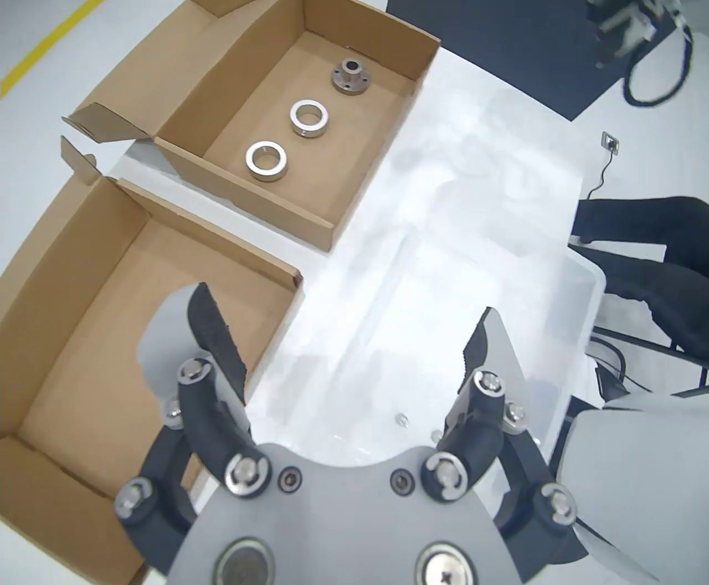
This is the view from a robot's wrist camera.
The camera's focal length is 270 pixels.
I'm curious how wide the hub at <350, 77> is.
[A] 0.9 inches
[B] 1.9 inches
B
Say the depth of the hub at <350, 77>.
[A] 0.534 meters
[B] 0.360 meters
B
